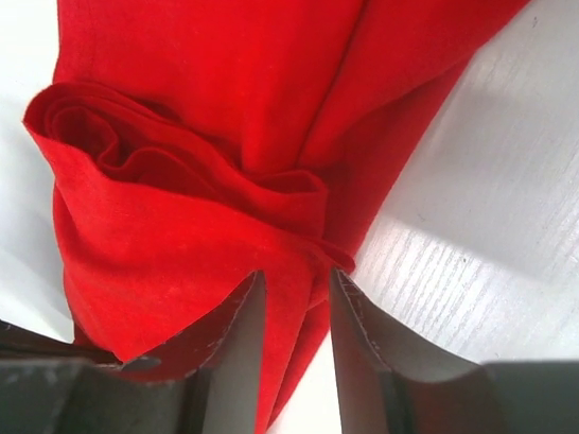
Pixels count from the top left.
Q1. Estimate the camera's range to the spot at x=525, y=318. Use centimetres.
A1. The spot at x=525, y=318 lies at roughly 15.6 centimetres from the camera.

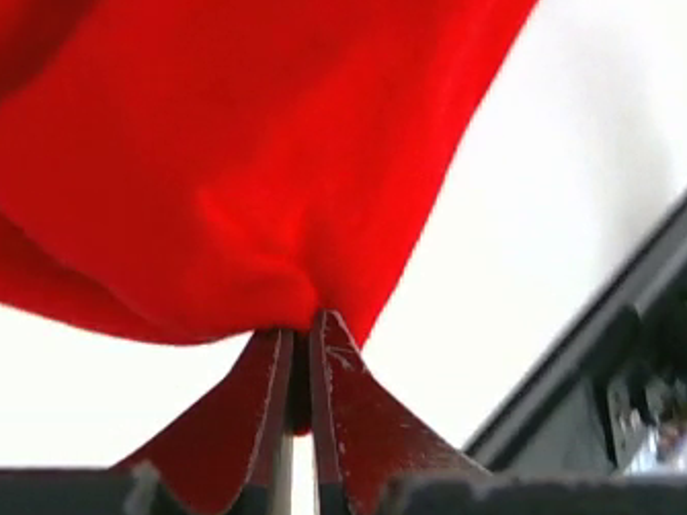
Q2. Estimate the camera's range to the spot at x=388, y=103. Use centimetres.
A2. The spot at x=388, y=103 lies at roughly 17.0 centimetres from the camera.

